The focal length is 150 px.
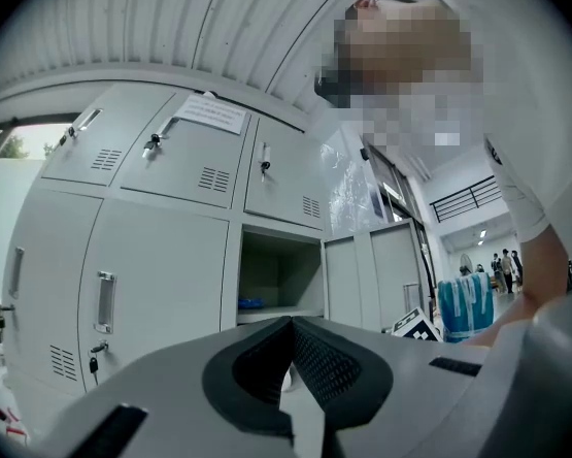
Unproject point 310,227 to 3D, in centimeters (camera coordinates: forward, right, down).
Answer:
(46.0, 7.4, -0.5)

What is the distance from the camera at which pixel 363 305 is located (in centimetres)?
32.7

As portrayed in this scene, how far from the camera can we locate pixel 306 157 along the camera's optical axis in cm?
57.1

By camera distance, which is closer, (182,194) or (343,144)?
(182,194)

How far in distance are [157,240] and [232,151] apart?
30.8 cm

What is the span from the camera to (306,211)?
47.0 centimetres

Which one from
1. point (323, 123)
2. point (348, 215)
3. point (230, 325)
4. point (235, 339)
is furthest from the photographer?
point (323, 123)

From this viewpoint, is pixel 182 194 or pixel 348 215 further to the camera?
pixel 348 215

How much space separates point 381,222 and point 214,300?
190.2cm

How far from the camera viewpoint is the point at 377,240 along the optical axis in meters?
0.364

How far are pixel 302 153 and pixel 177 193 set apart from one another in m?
0.451

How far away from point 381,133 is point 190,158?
199.38 inches

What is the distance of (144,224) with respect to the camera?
249 millimetres

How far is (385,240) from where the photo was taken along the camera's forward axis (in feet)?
1.150

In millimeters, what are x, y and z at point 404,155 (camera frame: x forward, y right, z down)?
(4241, 3933, -2550)

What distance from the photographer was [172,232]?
0.274 meters

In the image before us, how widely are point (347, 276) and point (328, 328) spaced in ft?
1.114

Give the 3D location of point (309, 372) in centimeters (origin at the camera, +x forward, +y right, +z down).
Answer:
(7.3, 1.4, 8.8)

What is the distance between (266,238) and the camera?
50.3 cm

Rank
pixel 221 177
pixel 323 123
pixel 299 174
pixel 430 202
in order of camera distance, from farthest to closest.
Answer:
pixel 430 202
pixel 323 123
pixel 299 174
pixel 221 177

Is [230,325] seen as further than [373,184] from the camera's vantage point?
No

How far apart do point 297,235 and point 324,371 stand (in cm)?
37.3

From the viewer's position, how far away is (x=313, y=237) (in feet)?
1.487
